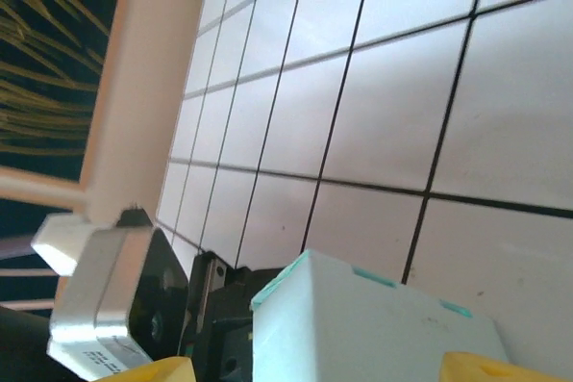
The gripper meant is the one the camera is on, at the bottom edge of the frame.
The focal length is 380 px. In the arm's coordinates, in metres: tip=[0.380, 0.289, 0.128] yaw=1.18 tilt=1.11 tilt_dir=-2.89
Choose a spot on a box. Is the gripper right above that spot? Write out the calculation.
Box: at (365, 366)
Where the gripper would land: (350, 374)
Offset right in the image ≈ -0.003 m
Offset up in the image ≈ 0.002 m
Image right, in the arm's axes = (cos(yaw), sin(yaw)) = (cos(1.18), sin(1.18)) = (0.381, 0.925)
Image up, in the arm's axes = (-sin(yaw), cos(yaw)) = (-0.925, 0.381)
Move = offset right · image right + offset up · image up = -0.003 · (0.381, 0.925) + 0.002 · (-0.925, 0.381) = (-0.003, -0.002) m
Target = tip + move = (0.380, 0.289) + (-0.003, -0.002) = (0.377, 0.287) m
Distance to move = √((-0.003)² + (-0.002)²) = 0.004 m
Lined up (within 0.02 m)? 0.004 < 0.02, so yes
